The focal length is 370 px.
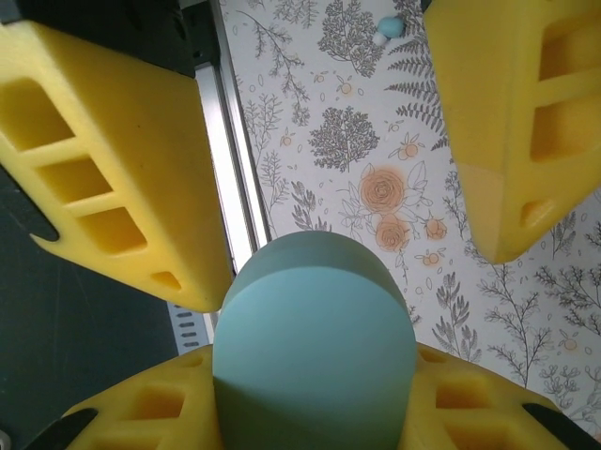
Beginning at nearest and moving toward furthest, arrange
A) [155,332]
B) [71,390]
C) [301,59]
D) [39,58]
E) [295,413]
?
[39,58], [295,413], [301,59], [155,332], [71,390]

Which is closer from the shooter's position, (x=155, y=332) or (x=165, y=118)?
(x=165, y=118)

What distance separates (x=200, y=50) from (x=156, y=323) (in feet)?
0.957

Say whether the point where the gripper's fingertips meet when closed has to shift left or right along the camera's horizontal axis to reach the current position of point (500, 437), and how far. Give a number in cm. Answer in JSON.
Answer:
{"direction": "right", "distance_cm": 2.8}

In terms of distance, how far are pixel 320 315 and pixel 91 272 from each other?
0.434m

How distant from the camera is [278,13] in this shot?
1.123 feet

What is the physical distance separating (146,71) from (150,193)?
0.024m

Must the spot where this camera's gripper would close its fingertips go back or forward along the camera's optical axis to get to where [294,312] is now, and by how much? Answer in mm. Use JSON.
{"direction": "back", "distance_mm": 28}

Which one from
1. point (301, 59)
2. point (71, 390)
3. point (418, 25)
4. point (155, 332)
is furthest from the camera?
point (71, 390)

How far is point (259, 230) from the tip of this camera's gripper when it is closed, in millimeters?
274

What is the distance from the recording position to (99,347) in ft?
1.397

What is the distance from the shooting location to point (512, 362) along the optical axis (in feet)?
1.039

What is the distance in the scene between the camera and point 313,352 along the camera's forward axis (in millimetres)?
67

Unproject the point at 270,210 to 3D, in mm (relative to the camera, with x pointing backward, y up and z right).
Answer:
(-359, 14, -32)

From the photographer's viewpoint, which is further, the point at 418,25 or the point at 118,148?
the point at 418,25

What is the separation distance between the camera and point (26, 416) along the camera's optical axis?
461mm

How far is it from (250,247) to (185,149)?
293 millimetres

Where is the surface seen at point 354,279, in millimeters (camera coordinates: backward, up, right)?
(-64, -10, 9)

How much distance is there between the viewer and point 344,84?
333 millimetres

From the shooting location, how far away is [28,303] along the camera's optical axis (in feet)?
1.461

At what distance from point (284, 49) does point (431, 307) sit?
27.5cm

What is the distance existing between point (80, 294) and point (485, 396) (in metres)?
0.468

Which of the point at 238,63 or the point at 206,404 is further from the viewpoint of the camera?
the point at 238,63

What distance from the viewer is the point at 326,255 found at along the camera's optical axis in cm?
6.8

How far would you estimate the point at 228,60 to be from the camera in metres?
0.358

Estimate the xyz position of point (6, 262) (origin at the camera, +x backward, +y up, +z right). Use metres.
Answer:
(-0.448, -0.046, -0.367)

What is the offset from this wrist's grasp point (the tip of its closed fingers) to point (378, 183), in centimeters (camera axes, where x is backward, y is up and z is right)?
(-23.9, 7.3, 6.7)
